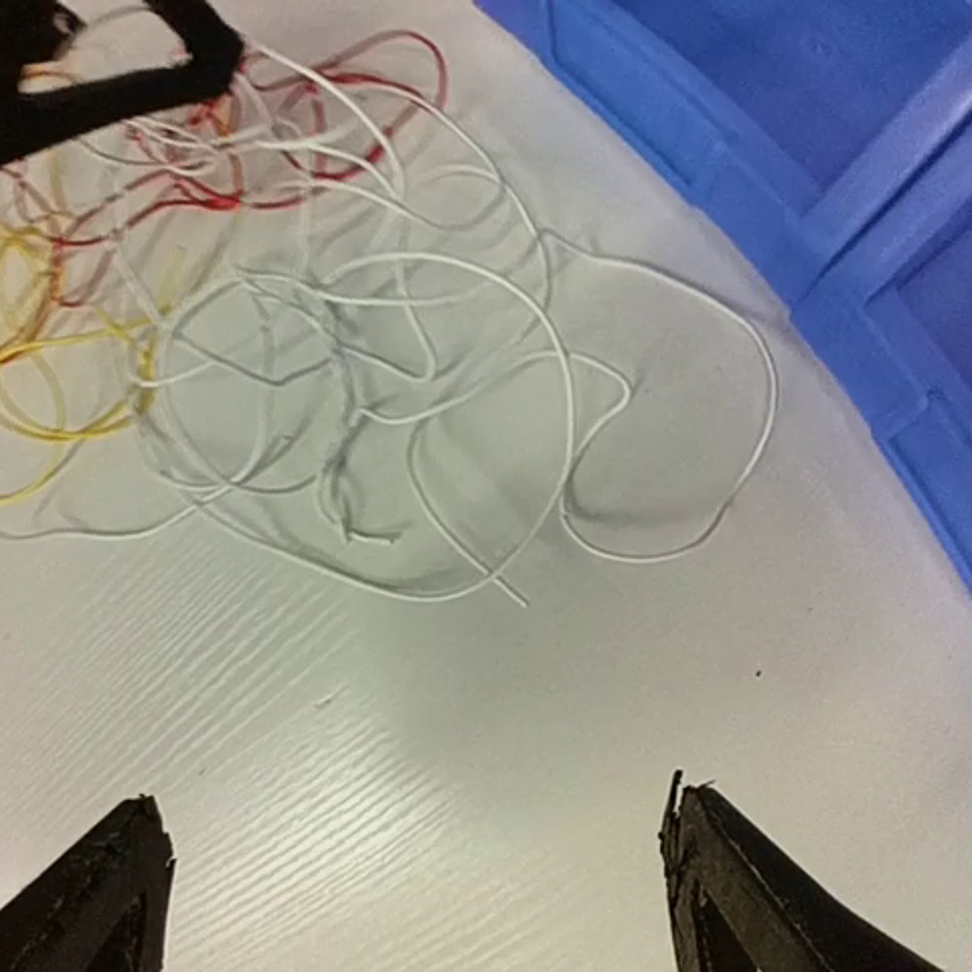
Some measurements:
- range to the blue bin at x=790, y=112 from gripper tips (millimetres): 254
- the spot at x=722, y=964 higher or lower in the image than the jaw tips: lower
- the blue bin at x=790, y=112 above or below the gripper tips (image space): above
